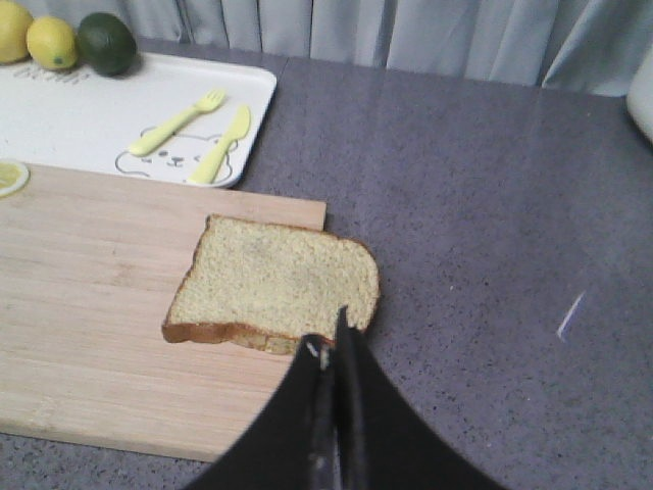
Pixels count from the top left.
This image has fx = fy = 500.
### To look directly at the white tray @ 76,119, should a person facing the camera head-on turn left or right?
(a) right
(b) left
(a) right

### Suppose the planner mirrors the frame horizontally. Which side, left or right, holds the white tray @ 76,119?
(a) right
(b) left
(a) right

